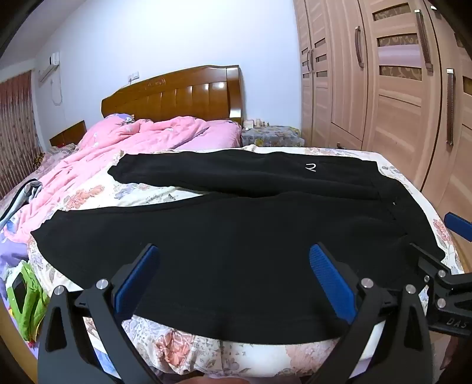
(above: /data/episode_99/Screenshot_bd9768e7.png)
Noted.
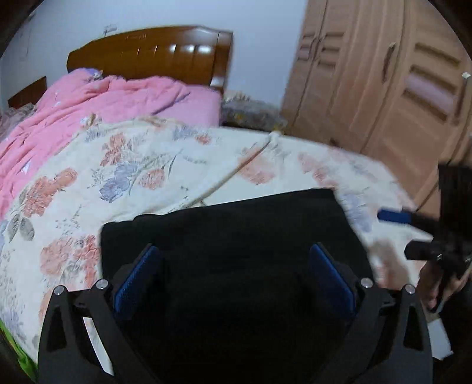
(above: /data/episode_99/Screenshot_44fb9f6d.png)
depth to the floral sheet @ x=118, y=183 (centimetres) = 28.0
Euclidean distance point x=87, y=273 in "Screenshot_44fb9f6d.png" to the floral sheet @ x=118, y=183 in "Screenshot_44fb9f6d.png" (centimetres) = 17.4
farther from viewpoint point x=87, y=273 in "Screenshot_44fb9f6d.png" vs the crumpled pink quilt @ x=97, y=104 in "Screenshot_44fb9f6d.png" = crumpled pink quilt @ x=97, y=104 in "Screenshot_44fb9f6d.png"
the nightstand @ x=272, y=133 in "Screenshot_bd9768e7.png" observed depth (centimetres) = 149.9
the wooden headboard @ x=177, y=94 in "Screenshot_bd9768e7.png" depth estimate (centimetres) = 156.1
